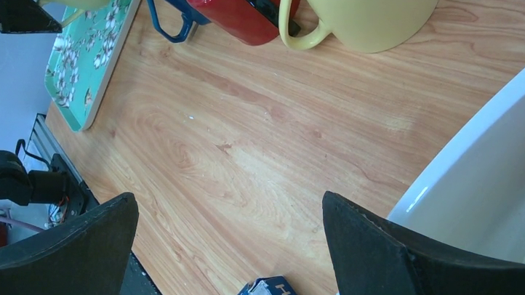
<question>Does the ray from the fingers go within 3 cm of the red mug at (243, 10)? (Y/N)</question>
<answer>Y</answer>
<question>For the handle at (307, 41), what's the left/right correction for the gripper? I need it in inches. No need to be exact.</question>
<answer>3 to the right</answer>
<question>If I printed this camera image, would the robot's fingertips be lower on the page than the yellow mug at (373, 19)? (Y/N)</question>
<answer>Y</answer>
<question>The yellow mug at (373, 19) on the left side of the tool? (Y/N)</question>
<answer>N</answer>
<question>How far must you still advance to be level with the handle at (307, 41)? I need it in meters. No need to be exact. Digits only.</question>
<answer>0.18</answer>
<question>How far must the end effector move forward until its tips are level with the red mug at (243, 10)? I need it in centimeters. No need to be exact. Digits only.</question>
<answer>21</answer>
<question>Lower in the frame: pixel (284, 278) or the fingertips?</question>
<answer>pixel (284, 278)</answer>
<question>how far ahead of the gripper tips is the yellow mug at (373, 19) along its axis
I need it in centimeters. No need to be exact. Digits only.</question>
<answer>13</answer>
